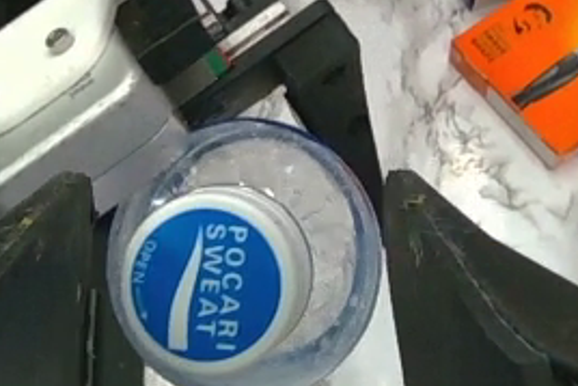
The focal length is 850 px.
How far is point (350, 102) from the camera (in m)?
0.239
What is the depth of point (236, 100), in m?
0.222
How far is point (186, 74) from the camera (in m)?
0.187
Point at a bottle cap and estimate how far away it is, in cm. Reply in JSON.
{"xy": [218, 266], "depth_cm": 13.3}
